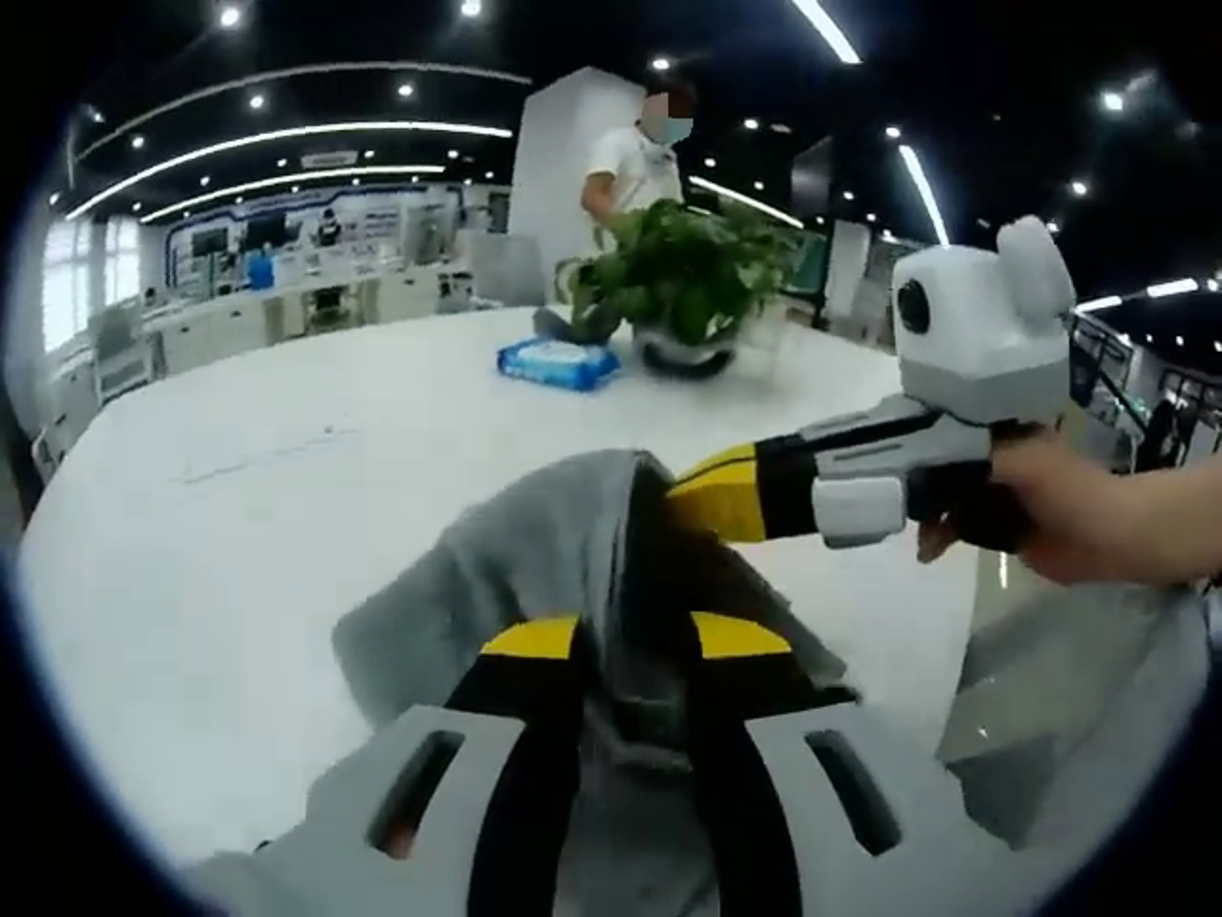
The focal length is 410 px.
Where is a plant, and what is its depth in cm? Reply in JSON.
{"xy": [684, 272], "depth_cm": 55.7}
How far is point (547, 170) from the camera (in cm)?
319.5
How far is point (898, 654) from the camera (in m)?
0.207
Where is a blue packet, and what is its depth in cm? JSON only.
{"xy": [575, 367], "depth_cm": 55.6}
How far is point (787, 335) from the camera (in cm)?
127.8
